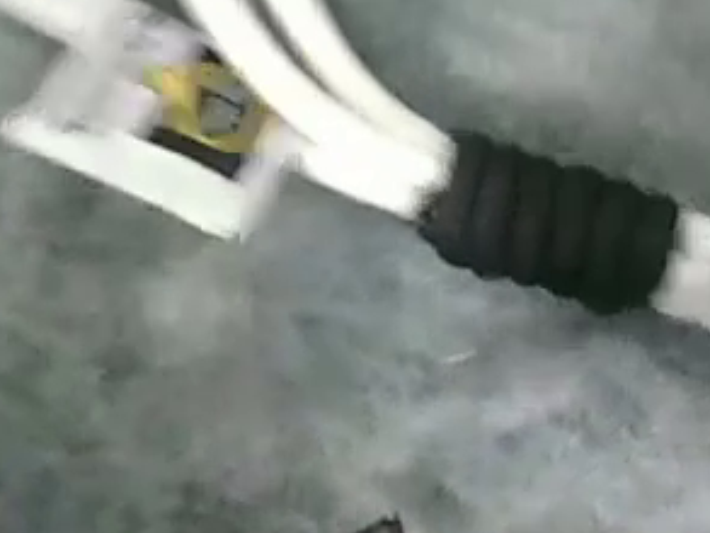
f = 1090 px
> Camera-to-spot at pixel x=648, y=27 range?
14.2 centimetres
> Can you tell how far the spot at pixel x=367, y=158 is from the camera?
14.6 centimetres
> camera to the spot at pixel x=619, y=153 distance pls
14.6 centimetres
> what is distance of the spot at pixel x=619, y=396 to the camera
15.1 centimetres
> From where this photo was taken, how far away is the spot at pixel x=76, y=102?
15.4 centimetres
> distance from camera to the spot at pixel x=427, y=42?
15.0 centimetres
